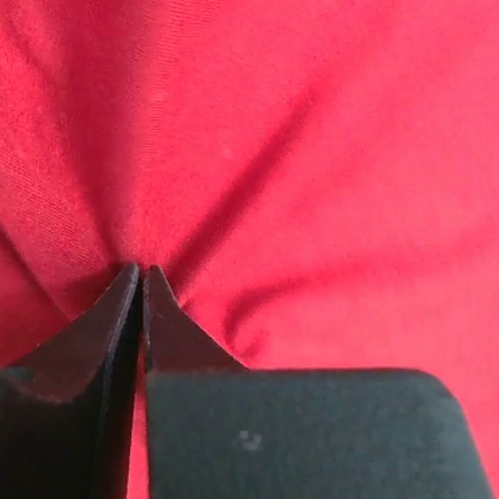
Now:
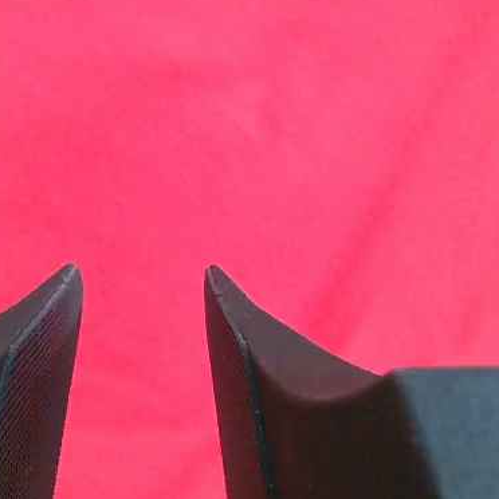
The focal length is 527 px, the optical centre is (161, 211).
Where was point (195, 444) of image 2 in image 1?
out of view
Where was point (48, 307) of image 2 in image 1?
on the gripper
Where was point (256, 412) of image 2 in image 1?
on the gripper
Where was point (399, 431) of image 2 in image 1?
on the gripper
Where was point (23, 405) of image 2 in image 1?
on the gripper
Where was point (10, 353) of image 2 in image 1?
on the gripper
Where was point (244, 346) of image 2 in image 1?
on the gripper
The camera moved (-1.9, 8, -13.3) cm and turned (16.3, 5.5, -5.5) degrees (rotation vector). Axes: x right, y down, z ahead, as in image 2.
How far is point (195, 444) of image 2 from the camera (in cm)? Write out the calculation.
Same point in image 1: out of view, so can't triangulate
Depth ~ 29.6 cm
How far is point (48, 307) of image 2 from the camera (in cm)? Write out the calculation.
Same point in image 1: it moves with the camera, so can't triangulate
Depth ~ 10.9 cm
